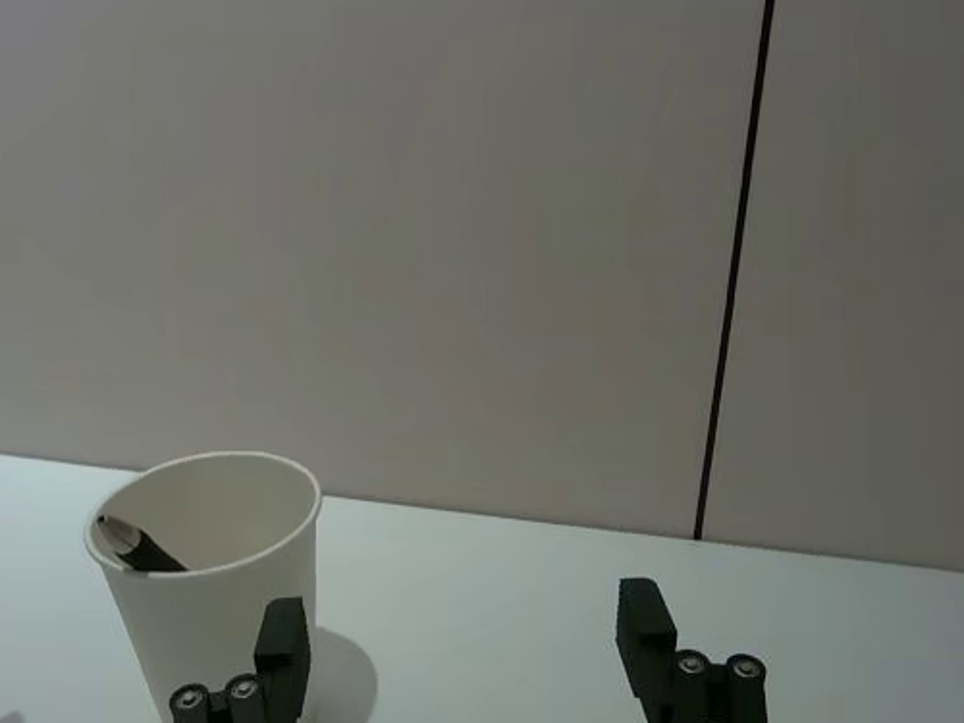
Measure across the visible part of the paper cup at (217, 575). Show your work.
Real span ≈ 7.5 cm
Opposite edges: (123, 616), (316, 533)
Span in the image = √((316 − 123)² + (616 − 533)²) = 210 px
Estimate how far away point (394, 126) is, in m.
0.401
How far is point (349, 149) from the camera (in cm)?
41.2
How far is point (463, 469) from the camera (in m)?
0.480
